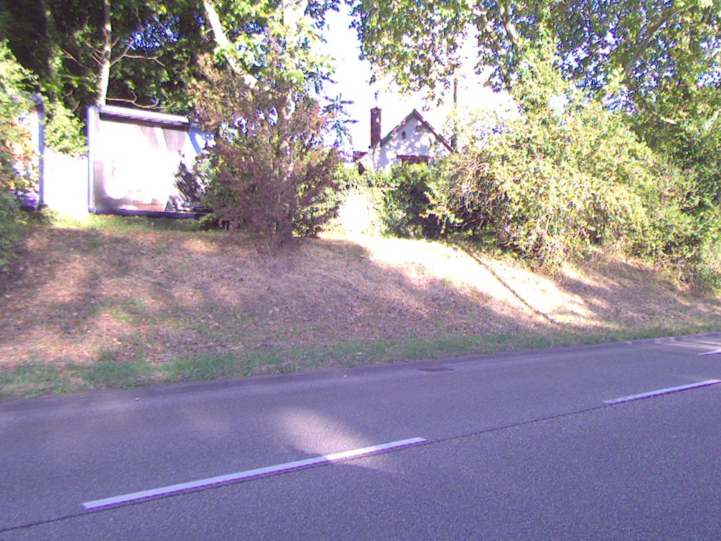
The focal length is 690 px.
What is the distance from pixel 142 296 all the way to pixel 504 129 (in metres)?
11.0

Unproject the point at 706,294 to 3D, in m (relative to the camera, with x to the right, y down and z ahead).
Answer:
(12.50, 0.84, 24.29)

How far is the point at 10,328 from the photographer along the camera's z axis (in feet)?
35.8

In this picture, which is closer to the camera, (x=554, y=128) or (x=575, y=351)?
(x=575, y=351)

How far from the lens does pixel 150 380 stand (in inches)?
349

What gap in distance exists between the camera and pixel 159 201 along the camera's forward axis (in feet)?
67.1

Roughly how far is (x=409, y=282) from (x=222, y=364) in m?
8.19

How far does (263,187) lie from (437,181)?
26.0ft

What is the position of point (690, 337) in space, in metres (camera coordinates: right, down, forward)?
(8.06, 1.57, 16.43)

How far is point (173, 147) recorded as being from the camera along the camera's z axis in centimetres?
2067

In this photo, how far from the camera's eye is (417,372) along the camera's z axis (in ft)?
34.0

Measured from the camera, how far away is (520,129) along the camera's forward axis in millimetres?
19291

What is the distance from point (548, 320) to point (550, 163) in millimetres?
4539

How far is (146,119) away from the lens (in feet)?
66.2

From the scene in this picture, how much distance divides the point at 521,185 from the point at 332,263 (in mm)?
5671

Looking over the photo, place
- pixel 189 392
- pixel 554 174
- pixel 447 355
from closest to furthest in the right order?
pixel 189 392, pixel 447 355, pixel 554 174

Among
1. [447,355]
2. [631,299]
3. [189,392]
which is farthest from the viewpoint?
[631,299]

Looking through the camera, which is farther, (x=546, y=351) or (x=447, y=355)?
(x=546, y=351)

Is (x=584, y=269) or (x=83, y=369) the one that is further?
(x=584, y=269)

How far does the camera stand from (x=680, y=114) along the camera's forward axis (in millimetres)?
28240

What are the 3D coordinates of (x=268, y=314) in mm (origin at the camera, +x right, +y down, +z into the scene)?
(-1785, 815, 13517)

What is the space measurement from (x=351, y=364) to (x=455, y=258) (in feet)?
32.9

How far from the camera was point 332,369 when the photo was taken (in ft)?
33.8
